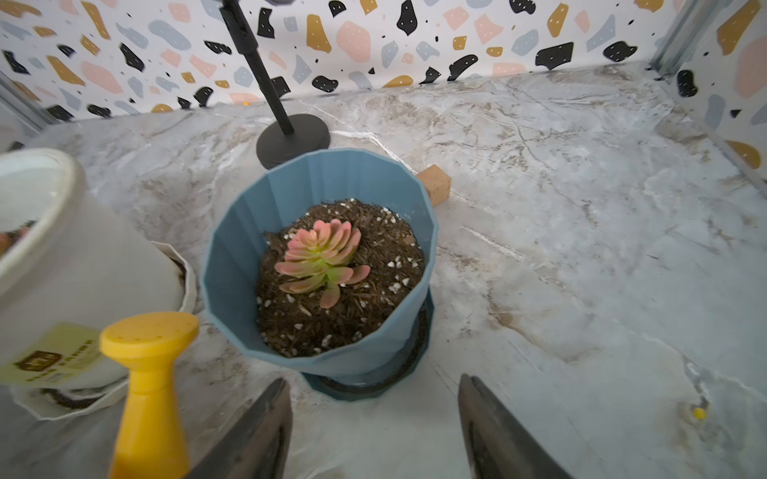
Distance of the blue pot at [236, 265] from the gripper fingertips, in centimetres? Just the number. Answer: 13.1
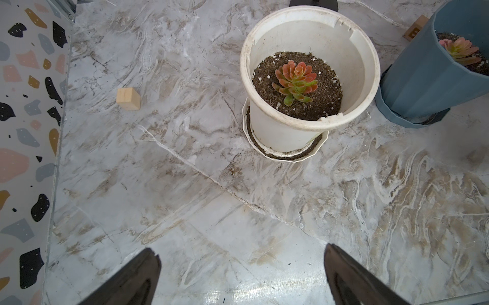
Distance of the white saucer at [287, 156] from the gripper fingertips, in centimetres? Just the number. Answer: 24.4
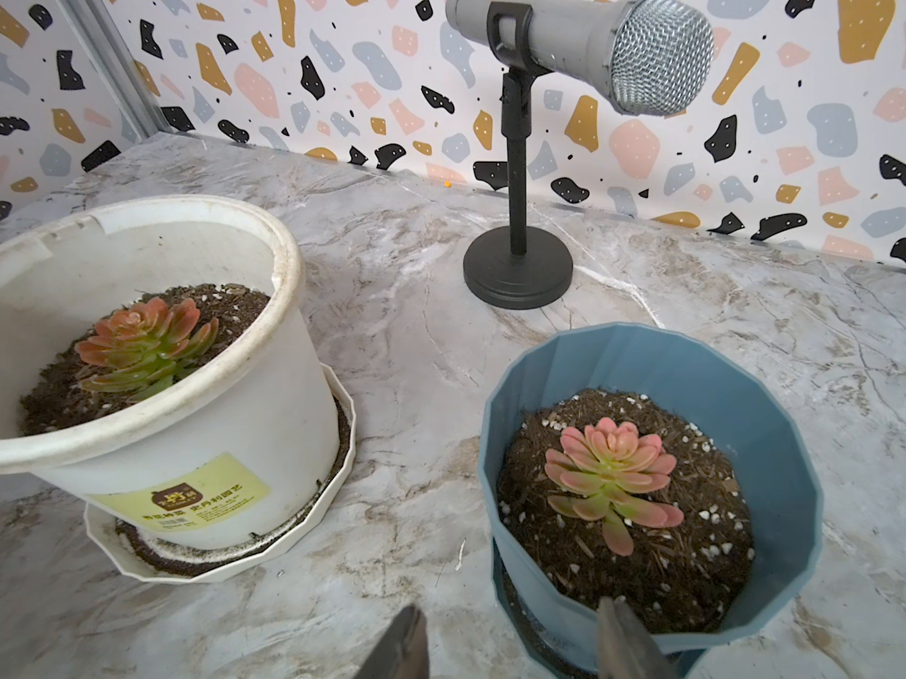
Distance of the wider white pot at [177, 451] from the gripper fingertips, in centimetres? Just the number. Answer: 18.1
